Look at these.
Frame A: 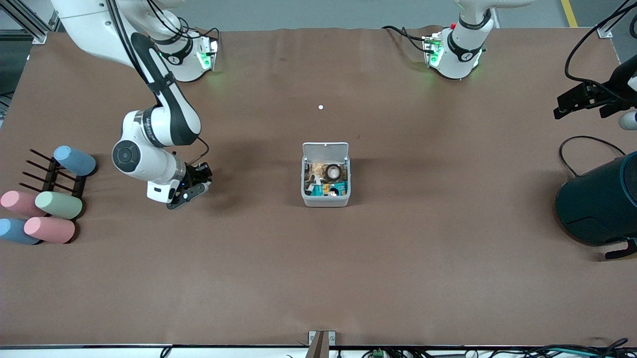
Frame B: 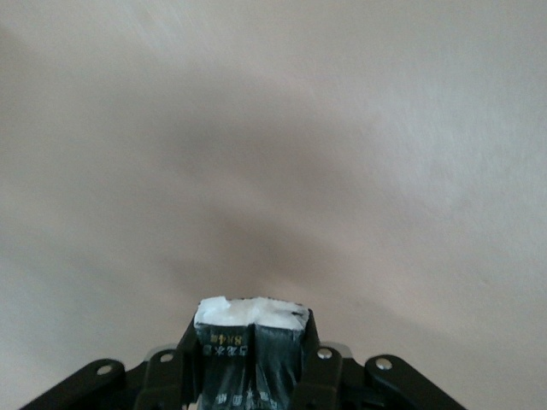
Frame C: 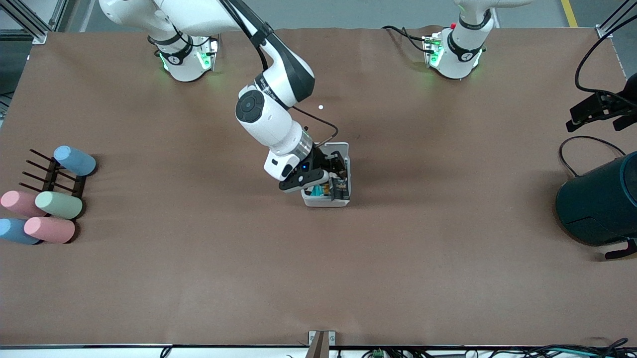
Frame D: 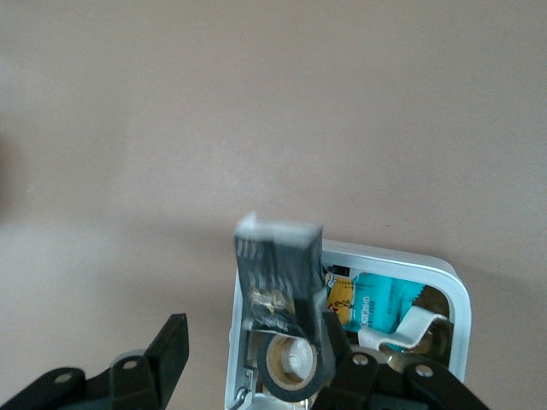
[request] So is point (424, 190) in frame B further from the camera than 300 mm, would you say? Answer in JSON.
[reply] {"estimate": false}
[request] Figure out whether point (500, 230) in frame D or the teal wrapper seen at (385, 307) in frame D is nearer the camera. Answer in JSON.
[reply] {"estimate": "teal wrapper seen at (385, 307) in frame D"}
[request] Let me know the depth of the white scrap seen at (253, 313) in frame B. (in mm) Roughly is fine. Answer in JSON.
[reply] {"estimate_mm": 128}
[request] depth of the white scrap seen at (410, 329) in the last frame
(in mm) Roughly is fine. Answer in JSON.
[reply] {"estimate_mm": 194}
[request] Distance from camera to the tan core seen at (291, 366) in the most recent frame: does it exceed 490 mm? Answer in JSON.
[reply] {"estimate": false}
